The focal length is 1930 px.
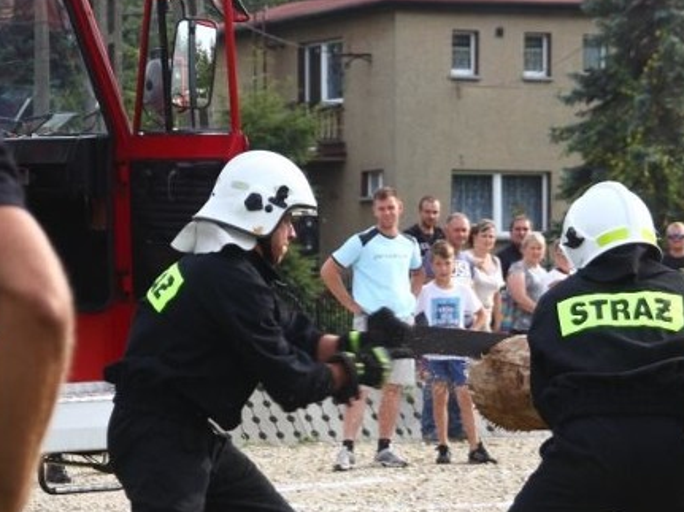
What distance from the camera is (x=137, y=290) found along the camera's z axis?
32.9ft

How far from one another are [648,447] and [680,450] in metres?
0.10

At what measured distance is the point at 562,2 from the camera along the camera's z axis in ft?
148

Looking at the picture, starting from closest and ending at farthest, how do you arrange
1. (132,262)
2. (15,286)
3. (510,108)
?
(15,286) → (132,262) → (510,108)

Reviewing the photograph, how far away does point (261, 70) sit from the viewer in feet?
152

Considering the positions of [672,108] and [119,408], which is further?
[672,108]

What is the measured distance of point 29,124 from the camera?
382 inches

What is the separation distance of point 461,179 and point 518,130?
5.76ft

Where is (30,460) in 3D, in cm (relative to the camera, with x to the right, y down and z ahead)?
(-46, 30, 283)

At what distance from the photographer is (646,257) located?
5983mm

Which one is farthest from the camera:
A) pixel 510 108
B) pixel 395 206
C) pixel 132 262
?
pixel 510 108

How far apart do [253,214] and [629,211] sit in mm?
1208

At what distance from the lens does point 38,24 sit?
31.8ft

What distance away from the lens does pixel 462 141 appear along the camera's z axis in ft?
148

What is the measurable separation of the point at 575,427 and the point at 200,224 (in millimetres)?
1440

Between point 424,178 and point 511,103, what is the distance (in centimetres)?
276

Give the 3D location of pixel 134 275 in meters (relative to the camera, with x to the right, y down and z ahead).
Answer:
(-1.08, 0.10, 9.99)

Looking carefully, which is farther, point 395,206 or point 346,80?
point 346,80

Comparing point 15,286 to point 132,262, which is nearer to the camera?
point 15,286

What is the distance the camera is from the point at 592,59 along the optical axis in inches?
1812

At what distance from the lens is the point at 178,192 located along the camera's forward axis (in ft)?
32.3

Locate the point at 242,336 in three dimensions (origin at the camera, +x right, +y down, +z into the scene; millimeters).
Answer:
(-319, 258, 6156)

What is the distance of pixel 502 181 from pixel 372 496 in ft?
110
